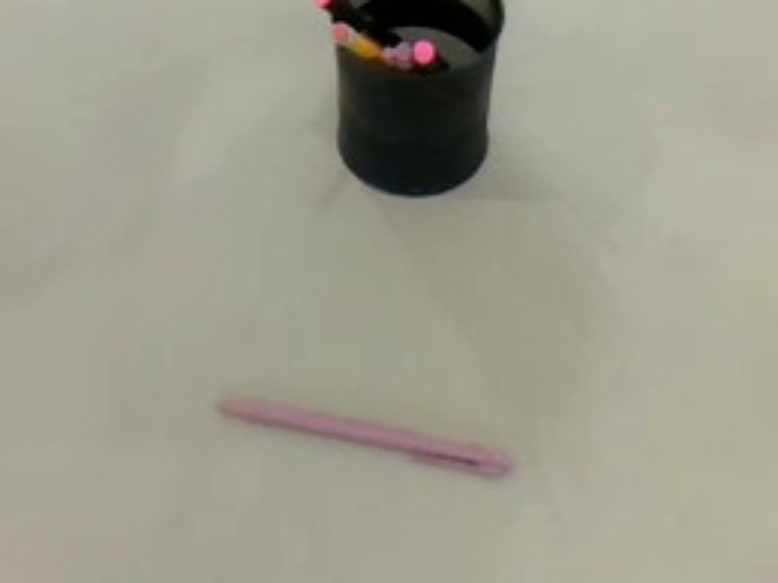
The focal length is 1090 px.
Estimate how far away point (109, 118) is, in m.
0.60
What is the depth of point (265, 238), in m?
0.56
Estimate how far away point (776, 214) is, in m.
0.54
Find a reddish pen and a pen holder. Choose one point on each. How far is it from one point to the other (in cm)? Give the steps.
Reddish pen: pixel (277, 416), depth ≈ 52.0 cm
Pen holder: pixel (413, 139), depth ≈ 51.7 cm
Gap in the image plane ≈ 15.1 cm
Depth gap = 52.0 - 51.7 = 0.3 cm
Total distance = √(gap in the image plane² + depth gap²) = √(15.1² + 0.3²) = 15.1 cm
